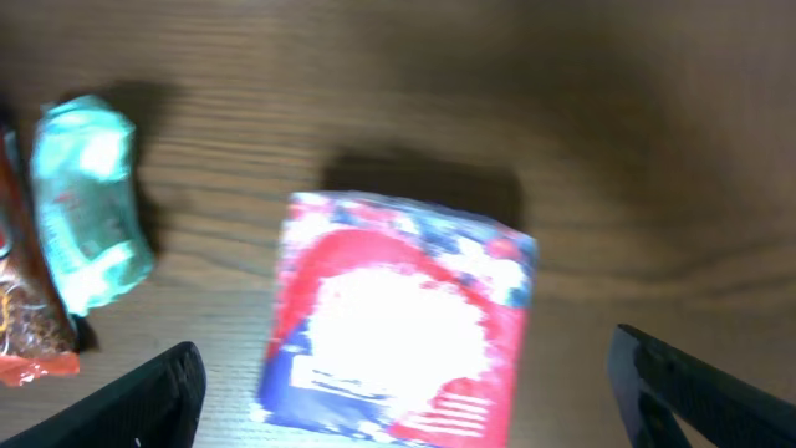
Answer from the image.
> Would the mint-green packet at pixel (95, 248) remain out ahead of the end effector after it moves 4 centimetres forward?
yes
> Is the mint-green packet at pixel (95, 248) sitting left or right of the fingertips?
left
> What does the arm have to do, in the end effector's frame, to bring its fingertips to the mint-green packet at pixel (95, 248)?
left: 15.5 centimetres, down: 2.7 centimetres, forward: 10.9 centimetres
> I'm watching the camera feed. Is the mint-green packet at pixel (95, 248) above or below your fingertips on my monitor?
above
